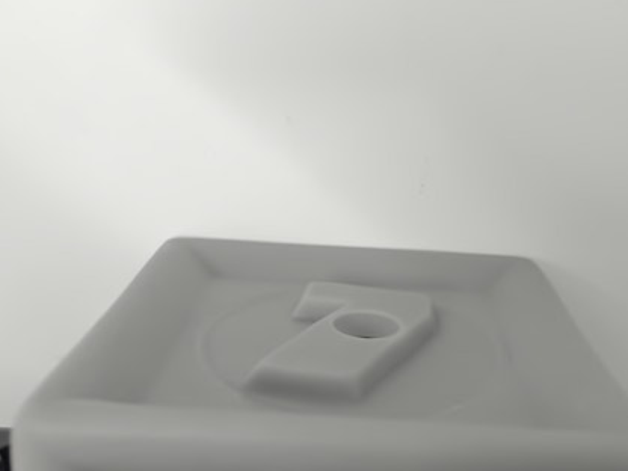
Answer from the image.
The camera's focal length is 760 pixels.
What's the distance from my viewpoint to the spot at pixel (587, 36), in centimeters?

10.3 cm.

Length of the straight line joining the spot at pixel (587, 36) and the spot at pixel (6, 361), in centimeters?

9.8 cm.

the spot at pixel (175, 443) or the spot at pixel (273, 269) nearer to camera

The spot at pixel (175, 443).

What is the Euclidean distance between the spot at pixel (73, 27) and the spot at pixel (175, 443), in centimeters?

6.5 cm.

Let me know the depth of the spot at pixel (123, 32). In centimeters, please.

10.7 cm.

